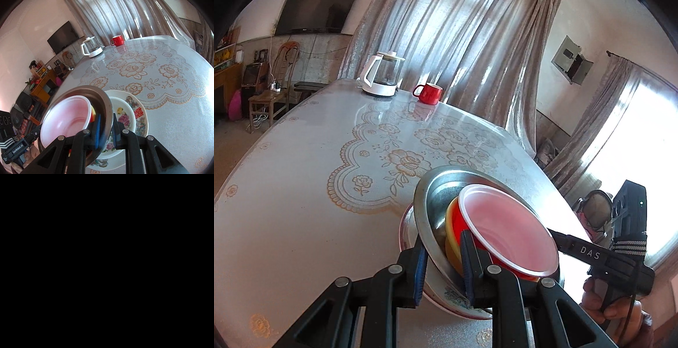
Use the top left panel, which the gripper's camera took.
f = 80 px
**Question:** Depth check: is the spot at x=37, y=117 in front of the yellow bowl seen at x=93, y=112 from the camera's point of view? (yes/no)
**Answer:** No.

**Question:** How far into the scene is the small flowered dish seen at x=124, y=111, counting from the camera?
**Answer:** 18.2 centimetres from the camera.

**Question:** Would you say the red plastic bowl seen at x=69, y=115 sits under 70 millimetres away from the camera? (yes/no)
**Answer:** No.

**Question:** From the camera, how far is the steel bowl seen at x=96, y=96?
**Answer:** Maybe 15.2 centimetres.

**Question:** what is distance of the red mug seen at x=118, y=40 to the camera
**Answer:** 57.9 centimetres, roughly.

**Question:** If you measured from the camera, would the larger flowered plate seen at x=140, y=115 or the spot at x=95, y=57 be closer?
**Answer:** The larger flowered plate seen at x=140, y=115 sits closer.

